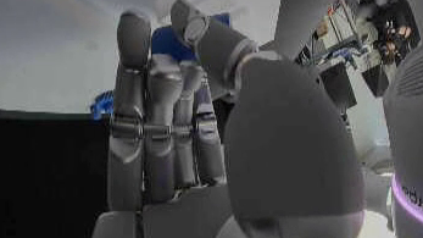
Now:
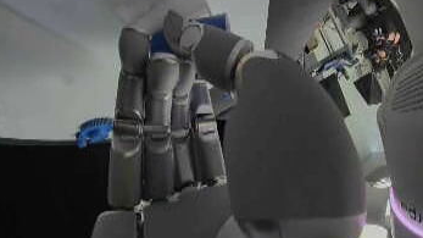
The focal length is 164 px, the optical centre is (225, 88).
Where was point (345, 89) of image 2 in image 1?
[353, 79]
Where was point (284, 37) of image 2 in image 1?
[295, 20]
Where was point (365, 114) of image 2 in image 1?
[371, 104]
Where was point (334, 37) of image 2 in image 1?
[344, 25]
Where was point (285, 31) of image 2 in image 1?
[297, 12]
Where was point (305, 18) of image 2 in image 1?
[317, 2]
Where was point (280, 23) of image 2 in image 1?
[293, 4]
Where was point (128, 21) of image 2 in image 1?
out of view
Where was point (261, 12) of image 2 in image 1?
out of view
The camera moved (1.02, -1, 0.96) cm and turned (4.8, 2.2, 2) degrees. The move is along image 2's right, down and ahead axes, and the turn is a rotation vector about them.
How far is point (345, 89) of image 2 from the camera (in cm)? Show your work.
In image 1: (353, 79)
Lens distortion: too large to triangulate
Estimated depth ≈ 277.4 cm
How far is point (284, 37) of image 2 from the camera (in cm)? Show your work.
In image 1: (295, 20)
Lens distortion: too large to triangulate
Estimated depth ≈ 29.8 cm
